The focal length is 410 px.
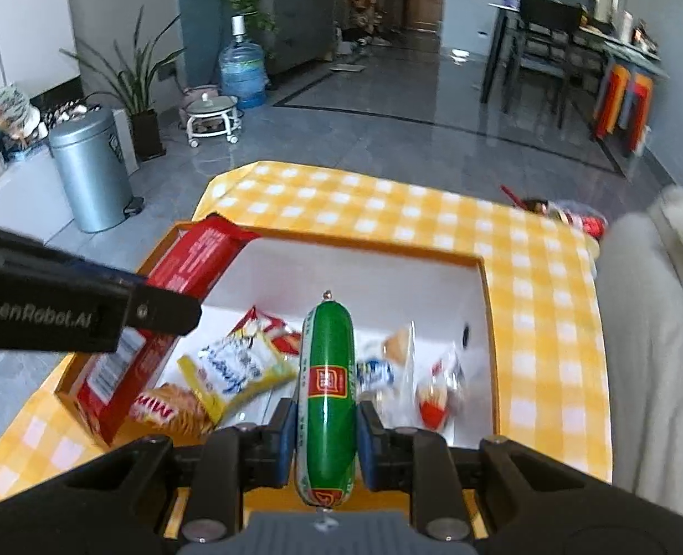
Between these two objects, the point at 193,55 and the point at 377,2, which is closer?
the point at 193,55

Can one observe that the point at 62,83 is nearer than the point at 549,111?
Yes

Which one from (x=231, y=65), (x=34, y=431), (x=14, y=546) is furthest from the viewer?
(x=231, y=65)

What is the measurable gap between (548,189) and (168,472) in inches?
74.92

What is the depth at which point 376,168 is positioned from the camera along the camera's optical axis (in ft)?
5.523

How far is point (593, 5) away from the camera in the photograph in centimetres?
307.2

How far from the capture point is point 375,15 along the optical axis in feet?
13.957

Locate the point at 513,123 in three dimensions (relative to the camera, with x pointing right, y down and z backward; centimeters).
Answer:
(106.5, -97.4, -230.8)

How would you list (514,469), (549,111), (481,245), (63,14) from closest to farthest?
(514,469), (481,245), (63,14), (549,111)

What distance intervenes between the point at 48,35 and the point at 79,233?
2.919 feet

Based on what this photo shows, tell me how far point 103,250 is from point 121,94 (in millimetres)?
841

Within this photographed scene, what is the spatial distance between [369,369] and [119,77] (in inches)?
66.96

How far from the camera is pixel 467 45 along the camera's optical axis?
3888mm

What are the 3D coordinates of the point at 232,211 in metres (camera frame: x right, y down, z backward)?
(-0.163, -0.101, -0.607)

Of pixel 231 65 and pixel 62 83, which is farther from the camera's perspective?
pixel 231 65

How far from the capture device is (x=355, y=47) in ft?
12.528

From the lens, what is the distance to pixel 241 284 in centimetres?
42.0

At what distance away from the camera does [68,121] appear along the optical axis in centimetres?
112.3

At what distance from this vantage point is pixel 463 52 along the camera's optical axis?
3920 millimetres

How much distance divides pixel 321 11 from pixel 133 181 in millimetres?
2324

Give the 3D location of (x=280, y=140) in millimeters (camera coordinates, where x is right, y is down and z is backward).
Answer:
(-287, -653, -1894)

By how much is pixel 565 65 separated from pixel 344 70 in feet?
5.617

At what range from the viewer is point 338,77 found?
113.78 inches
